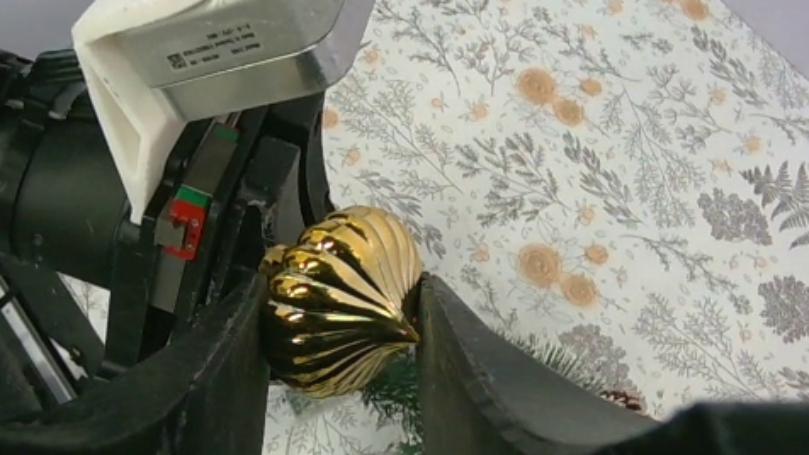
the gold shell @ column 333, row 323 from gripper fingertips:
1.4 centimeters.
